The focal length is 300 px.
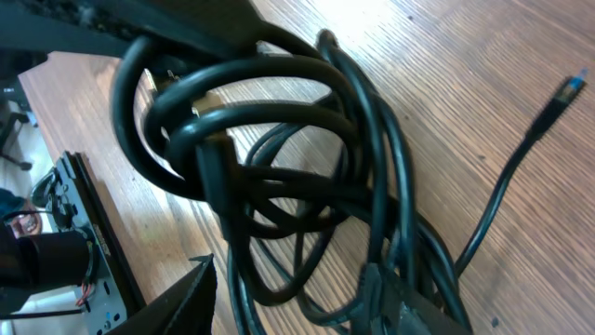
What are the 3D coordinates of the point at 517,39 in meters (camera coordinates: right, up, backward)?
(0.163, 0.093, -0.219)

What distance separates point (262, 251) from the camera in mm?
289

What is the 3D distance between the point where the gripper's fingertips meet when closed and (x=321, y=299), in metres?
0.185

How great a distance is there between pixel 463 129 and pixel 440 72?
0.050 meters

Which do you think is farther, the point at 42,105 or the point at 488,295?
the point at 42,105

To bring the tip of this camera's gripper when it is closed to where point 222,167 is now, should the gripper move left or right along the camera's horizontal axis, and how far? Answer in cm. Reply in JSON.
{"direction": "left", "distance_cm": 2.1}

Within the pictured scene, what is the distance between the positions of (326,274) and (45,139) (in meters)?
0.482

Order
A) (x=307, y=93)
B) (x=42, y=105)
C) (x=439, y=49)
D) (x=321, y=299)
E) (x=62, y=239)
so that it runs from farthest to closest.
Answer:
1. (x=42, y=105)
2. (x=62, y=239)
3. (x=307, y=93)
4. (x=321, y=299)
5. (x=439, y=49)

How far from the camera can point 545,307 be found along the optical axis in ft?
0.651

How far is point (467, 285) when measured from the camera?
21.7 centimetres

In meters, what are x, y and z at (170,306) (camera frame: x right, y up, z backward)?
(-0.027, -0.030, -0.064)

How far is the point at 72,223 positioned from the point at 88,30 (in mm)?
384

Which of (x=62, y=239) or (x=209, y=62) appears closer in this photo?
(x=209, y=62)

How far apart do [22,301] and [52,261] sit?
1.57 inches

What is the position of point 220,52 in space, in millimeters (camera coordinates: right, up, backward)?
(-18, 28, -75)

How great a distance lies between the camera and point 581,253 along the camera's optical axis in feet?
0.634

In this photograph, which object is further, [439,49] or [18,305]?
[18,305]

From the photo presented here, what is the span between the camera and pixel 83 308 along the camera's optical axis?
1.100 feet

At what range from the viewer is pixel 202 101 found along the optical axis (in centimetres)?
8.2

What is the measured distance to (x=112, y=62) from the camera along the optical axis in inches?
16.17

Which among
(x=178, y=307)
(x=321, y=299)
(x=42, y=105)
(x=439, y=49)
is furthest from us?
(x=42, y=105)

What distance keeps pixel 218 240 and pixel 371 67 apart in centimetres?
22.4

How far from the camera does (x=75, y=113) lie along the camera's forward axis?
0.436 m

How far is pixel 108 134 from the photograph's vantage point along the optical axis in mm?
400

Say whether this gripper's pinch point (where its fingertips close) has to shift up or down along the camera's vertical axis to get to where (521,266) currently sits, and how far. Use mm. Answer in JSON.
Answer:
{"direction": "down", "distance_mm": 34}

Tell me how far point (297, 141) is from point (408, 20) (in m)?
0.141

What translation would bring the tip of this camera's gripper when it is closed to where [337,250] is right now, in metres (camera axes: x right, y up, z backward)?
(0.037, -0.037, -0.164)
